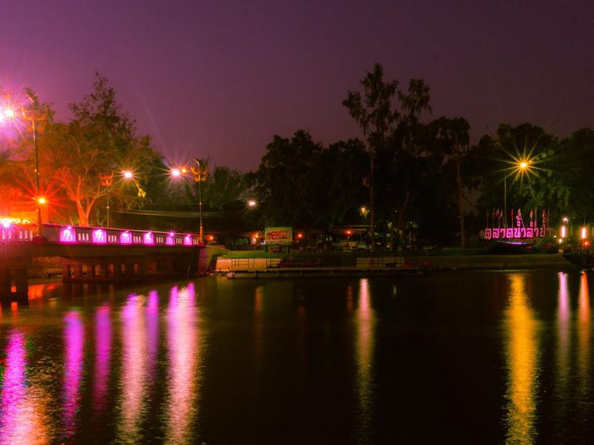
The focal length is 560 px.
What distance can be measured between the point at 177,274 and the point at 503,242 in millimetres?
30827

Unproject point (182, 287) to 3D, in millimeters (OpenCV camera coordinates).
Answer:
(-7024, 4007, 34406)

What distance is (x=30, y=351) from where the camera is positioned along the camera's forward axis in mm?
14266

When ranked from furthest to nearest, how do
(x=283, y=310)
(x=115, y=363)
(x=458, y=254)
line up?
(x=458, y=254), (x=283, y=310), (x=115, y=363)

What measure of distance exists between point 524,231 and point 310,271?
3561 centimetres

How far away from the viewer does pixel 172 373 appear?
11.4m

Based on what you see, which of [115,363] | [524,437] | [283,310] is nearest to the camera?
[524,437]

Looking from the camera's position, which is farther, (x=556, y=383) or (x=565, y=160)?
(x=565, y=160)

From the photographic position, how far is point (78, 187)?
53125mm

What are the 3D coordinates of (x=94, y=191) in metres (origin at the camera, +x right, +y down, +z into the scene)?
(-20.34, -3.10, 56.25)

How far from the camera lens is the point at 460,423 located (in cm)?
817

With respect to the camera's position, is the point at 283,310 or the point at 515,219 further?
the point at 515,219

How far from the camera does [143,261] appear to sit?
4406cm

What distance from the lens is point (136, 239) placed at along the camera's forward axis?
3878cm

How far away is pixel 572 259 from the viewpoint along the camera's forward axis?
48.9m

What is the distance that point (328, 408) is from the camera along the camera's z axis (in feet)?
29.4

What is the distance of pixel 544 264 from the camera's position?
47.5m

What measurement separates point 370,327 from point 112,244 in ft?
74.1

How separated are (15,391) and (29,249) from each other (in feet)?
60.2

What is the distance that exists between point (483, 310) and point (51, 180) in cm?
4559

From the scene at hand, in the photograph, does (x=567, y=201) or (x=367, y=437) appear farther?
(x=567, y=201)

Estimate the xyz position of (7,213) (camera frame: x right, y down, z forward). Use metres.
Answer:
(-26.00, -0.77, 50.34)

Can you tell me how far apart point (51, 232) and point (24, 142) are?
29827 mm
